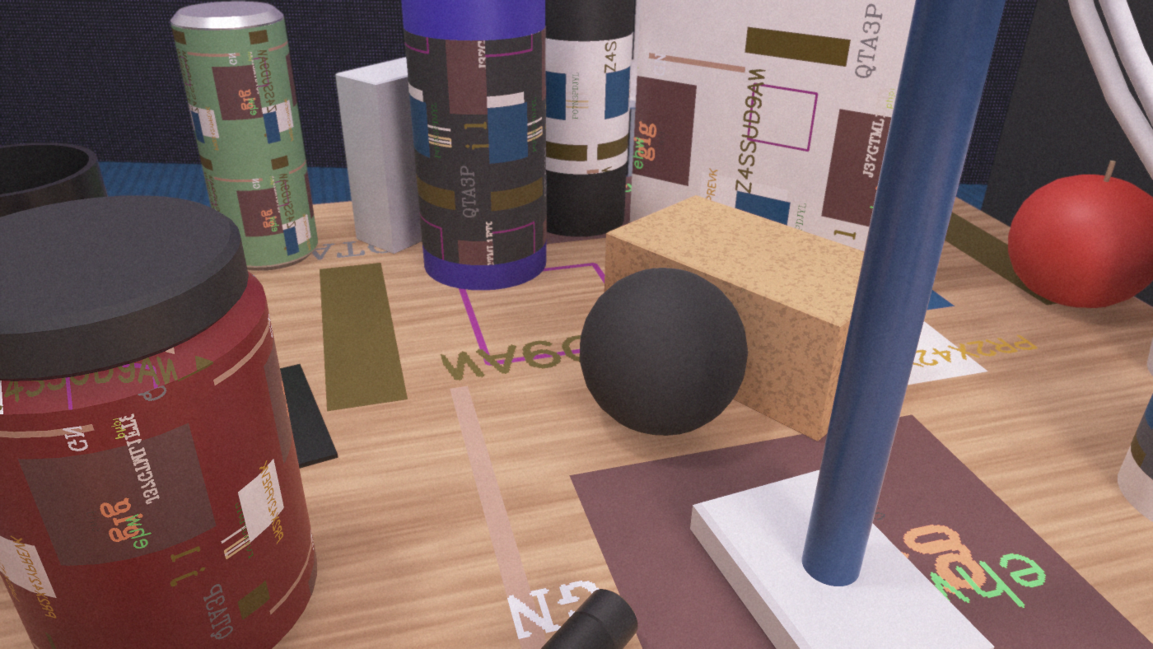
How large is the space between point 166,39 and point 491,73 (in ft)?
9.323

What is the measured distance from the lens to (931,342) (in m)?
0.412

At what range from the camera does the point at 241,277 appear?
213mm

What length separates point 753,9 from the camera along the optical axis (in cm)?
43.4

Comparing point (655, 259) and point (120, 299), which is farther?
point (655, 259)

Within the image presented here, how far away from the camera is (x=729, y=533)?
27.6 cm

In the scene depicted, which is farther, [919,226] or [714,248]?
[714,248]

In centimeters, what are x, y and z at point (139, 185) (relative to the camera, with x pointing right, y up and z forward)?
(-145.2, 46.1, 280.9)

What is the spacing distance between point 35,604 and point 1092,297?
0.452 m

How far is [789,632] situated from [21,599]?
207 millimetres

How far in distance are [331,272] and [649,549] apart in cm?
26.2

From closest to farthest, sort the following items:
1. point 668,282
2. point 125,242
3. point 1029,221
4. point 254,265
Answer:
point 125,242 < point 668,282 < point 1029,221 < point 254,265

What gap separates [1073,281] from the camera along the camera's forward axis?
16.40 inches

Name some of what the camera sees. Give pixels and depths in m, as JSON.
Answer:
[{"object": "ball", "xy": [663, 352], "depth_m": 0.305}]

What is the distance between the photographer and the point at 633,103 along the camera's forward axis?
6.990ft

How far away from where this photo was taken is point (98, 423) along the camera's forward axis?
7.32 inches

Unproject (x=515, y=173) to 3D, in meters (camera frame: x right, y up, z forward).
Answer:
(-0.031, 0.076, 0.426)

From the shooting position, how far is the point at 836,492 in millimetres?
242
